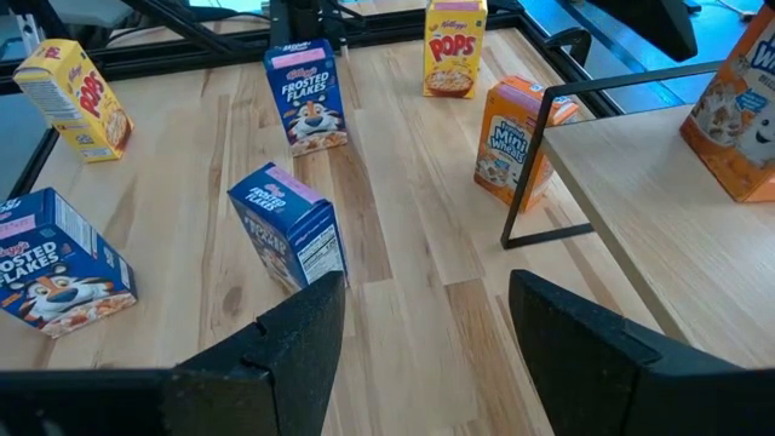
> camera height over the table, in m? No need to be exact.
It's 0.33 m up.
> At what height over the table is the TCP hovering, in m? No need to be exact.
The drop is 0.24 m.
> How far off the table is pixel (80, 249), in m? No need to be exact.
It's 0.09 m up.
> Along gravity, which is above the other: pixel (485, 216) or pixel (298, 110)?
Pixel (298, 110) is higher.
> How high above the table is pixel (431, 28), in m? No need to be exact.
It's 0.10 m up.
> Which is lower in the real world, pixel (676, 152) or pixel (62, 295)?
It's pixel (62, 295).
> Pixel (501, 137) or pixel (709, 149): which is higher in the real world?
Pixel (709, 149) is higher.
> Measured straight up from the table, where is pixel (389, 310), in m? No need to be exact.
Its height is 0.00 m.
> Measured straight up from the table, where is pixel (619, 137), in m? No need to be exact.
It's 0.15 m up.
